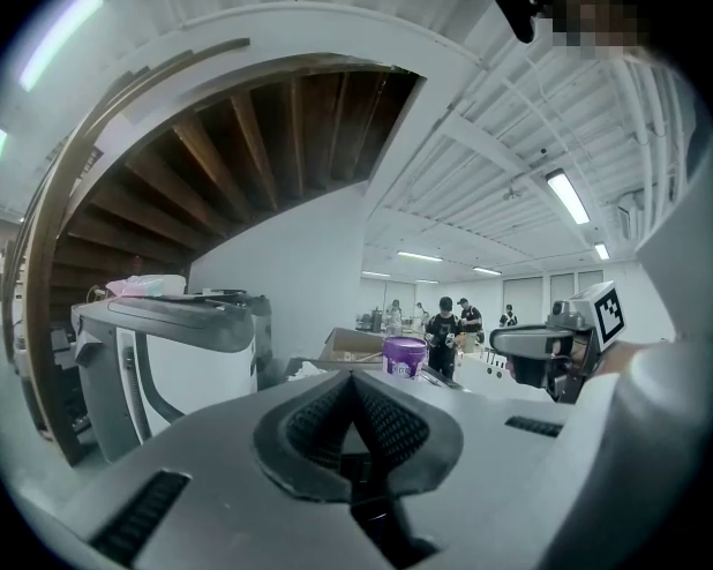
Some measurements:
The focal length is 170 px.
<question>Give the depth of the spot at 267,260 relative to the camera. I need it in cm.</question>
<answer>148</answer>
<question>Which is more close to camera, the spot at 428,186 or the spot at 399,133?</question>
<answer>spot at 399,133</answer>
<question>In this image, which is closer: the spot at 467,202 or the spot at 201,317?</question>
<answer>spot at 201,317</answer>
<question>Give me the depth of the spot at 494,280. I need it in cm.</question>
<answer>446</answer>
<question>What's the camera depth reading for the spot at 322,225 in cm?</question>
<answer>164</answer>
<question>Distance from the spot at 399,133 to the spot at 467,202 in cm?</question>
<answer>158</answer>
